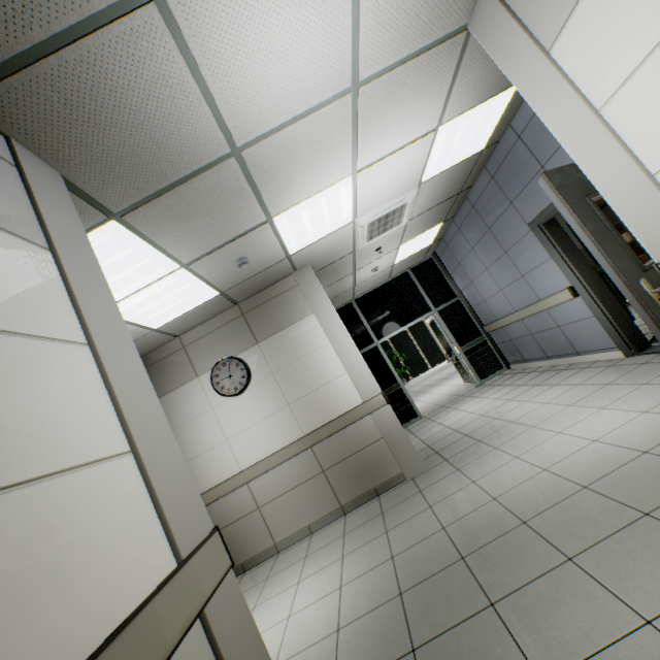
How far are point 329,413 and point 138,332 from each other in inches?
106

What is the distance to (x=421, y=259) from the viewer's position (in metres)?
8.19

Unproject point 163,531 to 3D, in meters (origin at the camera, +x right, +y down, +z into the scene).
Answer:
(-0.64, 0.78, 1.28)

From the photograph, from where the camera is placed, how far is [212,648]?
120 centimetres

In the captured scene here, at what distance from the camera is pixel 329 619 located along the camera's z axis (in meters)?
2.46

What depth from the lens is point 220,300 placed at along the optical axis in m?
4.52

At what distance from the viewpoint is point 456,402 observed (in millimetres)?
7266

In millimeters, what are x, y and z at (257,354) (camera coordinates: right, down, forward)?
(-1059, 353, 4809)

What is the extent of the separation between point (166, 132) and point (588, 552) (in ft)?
11.3

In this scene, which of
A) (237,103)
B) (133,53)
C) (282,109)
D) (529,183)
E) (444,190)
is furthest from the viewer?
(444,190)

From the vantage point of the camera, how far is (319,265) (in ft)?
17.0

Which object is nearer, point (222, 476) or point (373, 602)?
point (373, 602)

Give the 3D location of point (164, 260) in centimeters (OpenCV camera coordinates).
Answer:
(-157, -66, 313)

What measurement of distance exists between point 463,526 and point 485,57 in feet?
13.0

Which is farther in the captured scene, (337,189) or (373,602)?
(337,189)

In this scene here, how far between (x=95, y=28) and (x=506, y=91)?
12.3 feet

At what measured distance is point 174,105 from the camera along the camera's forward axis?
1.91 m

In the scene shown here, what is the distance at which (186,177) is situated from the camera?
2418 mm

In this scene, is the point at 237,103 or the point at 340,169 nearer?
the point at 237,103

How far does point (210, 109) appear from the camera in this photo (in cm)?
205

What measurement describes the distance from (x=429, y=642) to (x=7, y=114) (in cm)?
343

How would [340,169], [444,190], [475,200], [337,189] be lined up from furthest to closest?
[475,200] > [444,190] > [337,189] > [340,169]

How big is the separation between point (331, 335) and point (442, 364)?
15.6 metres
